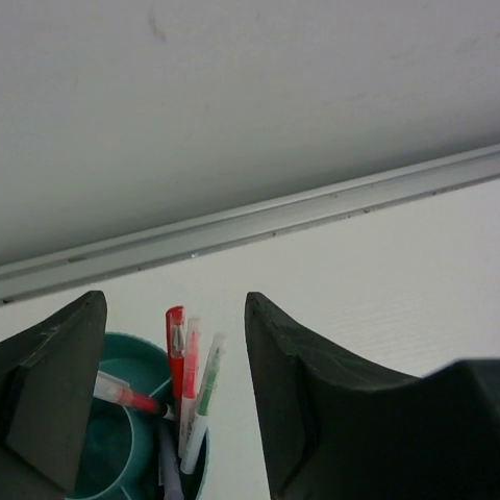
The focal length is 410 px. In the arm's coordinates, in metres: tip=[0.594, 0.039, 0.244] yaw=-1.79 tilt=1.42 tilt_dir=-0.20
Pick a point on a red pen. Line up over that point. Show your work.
Red pen: pixel (176, 313)
Where the gripper would land: (196, 383)
Error right in the image ≈ -0.011 m
Error up in the image ≈ 0.041 m
Image right, in the arm's axes = (cos(yaw), sin(yaw)) = (cos(-1.79), sin(-1.79)) = (-0.217, -0.976)
Image up, in the arm's axes = (-sin(yaw), cos(yaw)) = (0.976, -0.217)
Move = error right × image right + error up × image up = -0.011 × (-0.217, -0.976) + 0.041 × (0.976, -0.217) = (0.042, 0.002) m
Goal = tip + move = (0.594, 0.039) + (0.042, 0.002) = (0.636, 0.041) m
Distance to move = √(0.042² + 0.002²) = 0.042 m
Lined up already (within 0.02 m)? 0.042 ≥ 0.02, so no
